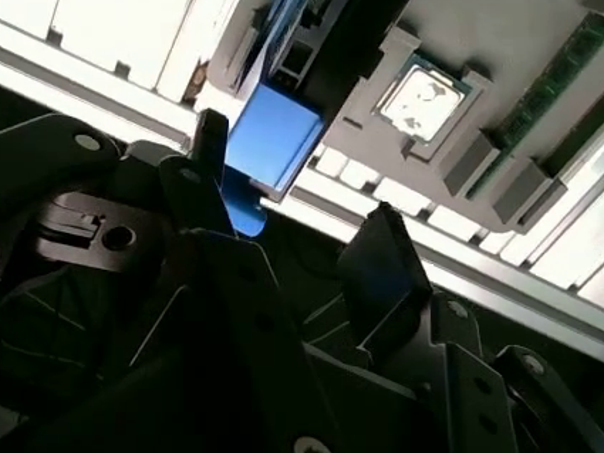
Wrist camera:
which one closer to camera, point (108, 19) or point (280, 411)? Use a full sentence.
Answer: Between point (280, 411) and point (108, 19), the nearer to the camera turns out to be point (280, 411).
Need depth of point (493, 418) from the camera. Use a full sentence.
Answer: As far as I can tell, point (493, 418) is 9.0 centimetres from the camera.
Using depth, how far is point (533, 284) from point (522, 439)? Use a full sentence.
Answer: The direct distance between point (533, 284) and point (522, 439) works out to 30.3 centimetres.
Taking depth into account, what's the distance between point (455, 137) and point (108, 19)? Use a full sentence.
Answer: The 3D distance between point (455, 137) and point (108, 19) comes to 19.6 centimetres.
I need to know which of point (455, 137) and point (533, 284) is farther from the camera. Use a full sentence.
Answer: Comparing point (455, 137) with point (533, 284), the object at greater depth is point (533, 284).
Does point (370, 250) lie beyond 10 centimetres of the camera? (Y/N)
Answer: Y
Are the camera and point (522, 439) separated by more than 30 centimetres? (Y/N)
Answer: N
